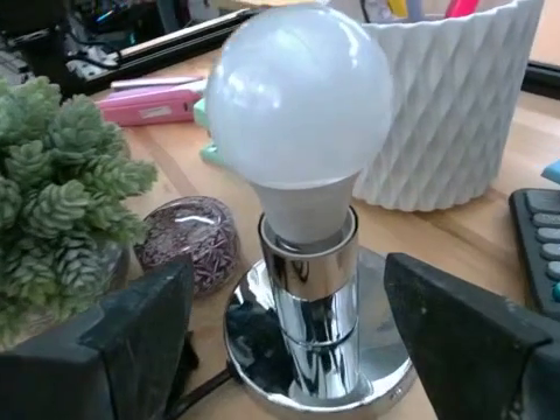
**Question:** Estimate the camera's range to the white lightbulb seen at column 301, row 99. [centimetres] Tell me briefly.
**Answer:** It's 9.0 cm away.

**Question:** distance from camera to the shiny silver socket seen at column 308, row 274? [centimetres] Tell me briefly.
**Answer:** Approximately 12.7 cm.

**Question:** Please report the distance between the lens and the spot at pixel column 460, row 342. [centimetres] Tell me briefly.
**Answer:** 7.7 cm.

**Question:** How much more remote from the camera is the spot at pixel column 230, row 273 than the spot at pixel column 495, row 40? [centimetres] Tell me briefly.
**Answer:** Approximately 3.8 cm.

